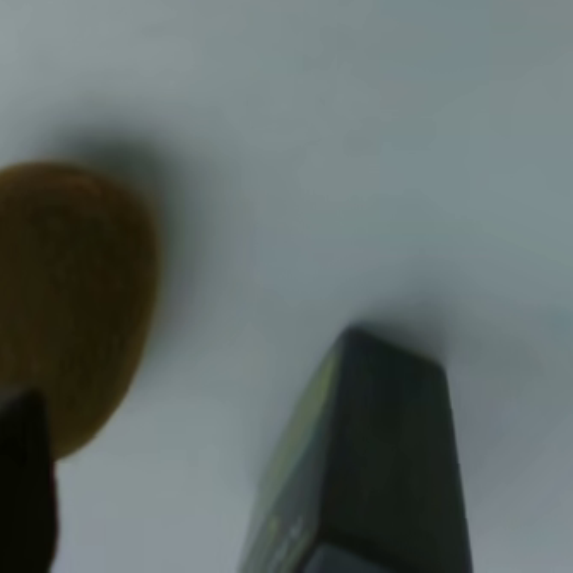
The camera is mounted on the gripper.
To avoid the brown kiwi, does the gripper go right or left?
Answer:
Right
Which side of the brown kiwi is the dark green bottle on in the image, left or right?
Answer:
Right
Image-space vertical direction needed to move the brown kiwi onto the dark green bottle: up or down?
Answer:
Down
